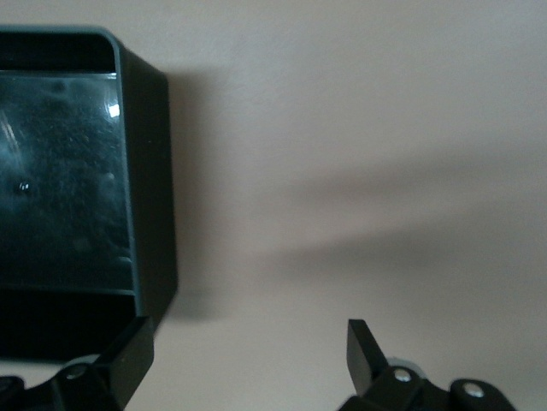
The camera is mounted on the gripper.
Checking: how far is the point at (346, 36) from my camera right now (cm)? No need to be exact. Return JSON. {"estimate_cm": 28}
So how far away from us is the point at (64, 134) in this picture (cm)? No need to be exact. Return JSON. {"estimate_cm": 31}
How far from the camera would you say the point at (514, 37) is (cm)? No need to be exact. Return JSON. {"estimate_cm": 27}
